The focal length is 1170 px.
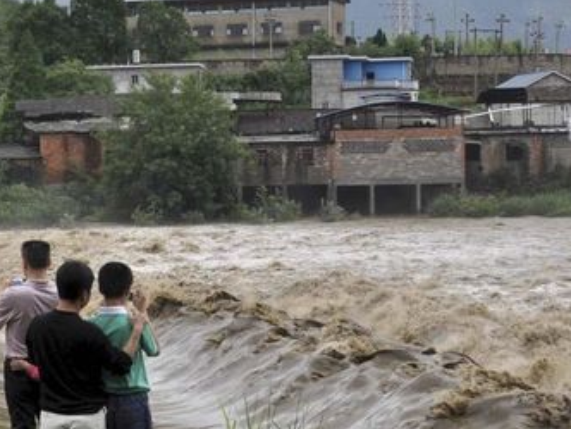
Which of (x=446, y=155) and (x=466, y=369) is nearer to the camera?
(x=466, y=369)

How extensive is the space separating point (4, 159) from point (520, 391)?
49089mm

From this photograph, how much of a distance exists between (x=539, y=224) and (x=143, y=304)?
136 ft

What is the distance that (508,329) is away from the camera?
17.6 m

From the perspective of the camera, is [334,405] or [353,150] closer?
[334,405]

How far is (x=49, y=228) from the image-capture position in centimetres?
5230

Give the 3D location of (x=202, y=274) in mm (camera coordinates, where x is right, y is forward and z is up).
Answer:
(-2071, 29057, -1495)

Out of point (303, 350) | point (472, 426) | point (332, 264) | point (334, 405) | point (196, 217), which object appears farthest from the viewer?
point (196, 217)

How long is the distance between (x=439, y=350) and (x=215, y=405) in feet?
9.86

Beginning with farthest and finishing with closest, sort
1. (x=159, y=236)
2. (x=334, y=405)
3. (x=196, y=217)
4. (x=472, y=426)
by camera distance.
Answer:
(x=196, y=217), (x=159, y=236), (x=334, y=405), (x=472, y=426)

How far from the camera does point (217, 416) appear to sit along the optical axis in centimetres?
1328

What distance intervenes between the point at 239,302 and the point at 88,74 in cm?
5497

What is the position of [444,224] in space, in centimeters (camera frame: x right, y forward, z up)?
(641, 4814, -42)

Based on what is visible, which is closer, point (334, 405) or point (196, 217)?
point (334, 405)

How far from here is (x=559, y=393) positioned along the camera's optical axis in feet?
35.5

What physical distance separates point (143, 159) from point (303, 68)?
25.4 meters

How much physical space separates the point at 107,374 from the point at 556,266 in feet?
77.9

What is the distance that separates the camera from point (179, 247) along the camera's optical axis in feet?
125

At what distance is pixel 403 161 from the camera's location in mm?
54224

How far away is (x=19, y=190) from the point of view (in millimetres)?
54023

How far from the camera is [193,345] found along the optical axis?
1723 centimetres

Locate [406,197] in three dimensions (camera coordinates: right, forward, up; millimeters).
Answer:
(5671, 55741, 806)

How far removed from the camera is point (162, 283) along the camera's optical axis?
24.6 metres
